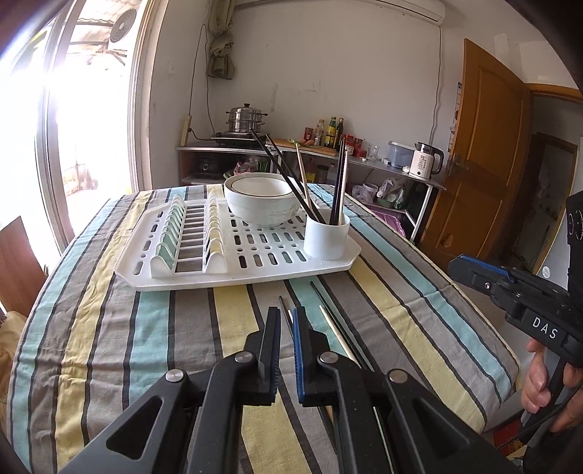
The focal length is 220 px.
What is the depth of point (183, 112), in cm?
120.3
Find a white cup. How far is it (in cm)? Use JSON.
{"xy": [324, 242], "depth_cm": 32.9}
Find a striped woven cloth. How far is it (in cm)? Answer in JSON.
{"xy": [106, 334], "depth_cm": 18.4}
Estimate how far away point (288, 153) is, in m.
1.53
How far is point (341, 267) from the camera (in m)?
0.32
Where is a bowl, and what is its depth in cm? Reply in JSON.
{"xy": [262, 199], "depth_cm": 35.0}
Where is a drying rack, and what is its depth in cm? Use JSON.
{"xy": [183, 244], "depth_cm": 34.5}
